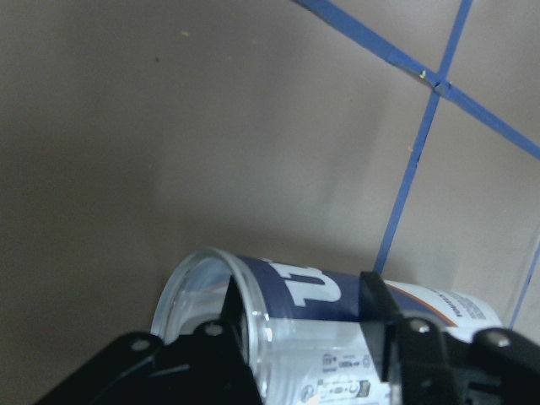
- Which one is more in the foreground, the point at 341,52 or the point at 29,225?
- The point at 29,225.
- Is the point at 214,71 less than 4.4 inches out from the lens? Return a boolean.
- False
- Farther one, the point at 305,175 or the point at 404,215?
- The point at 404,215.
- What's the camera depth reading for the point at 54,17? Round it. Write numbers in words.
- Five inches.
- What is the true 3D distance from the point at 214,71 to the point at 29,225? Round it. Write numbers in words.
- Four inches.
- In this picture, how far from the camera is the point at 224,51? Round it. Write numbers in words.
- Seven inches.
